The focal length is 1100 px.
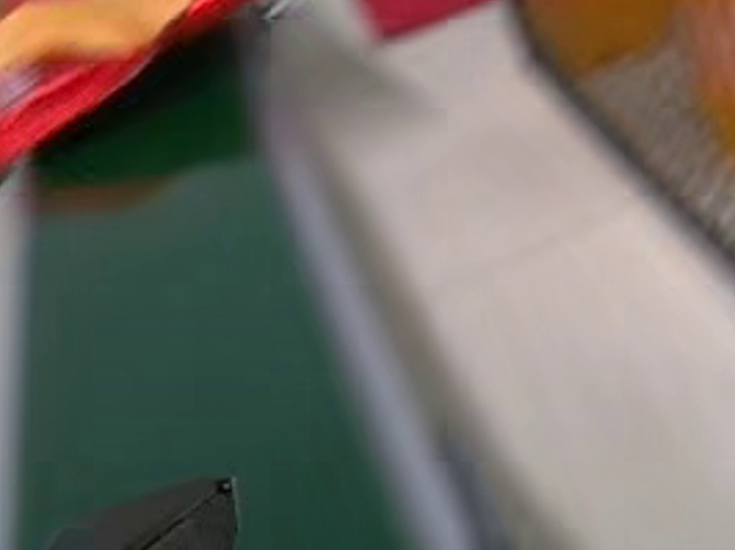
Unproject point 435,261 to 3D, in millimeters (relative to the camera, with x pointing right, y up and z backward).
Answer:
(25, 4, -398)

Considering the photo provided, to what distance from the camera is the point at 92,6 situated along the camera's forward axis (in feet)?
1.456

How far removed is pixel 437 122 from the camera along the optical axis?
48.4 centimetres

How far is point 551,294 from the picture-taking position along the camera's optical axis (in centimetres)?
35.4

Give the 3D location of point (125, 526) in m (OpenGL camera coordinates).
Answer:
(-0.019, -0.020, -0.085)

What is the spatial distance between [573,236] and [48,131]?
0.202 metres

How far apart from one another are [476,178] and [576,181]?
0.046 m

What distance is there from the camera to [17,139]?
0.427 m

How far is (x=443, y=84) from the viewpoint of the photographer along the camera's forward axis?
1.674ft

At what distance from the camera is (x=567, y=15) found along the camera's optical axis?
443 millimetres

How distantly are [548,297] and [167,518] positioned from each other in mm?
277

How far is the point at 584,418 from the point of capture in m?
0.302

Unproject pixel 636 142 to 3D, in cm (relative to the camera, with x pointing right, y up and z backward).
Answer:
(9.9, 4.8, -40.3)

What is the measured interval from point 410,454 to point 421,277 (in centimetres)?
18.7

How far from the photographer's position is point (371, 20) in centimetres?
58.8

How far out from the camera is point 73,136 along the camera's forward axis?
44.8cm
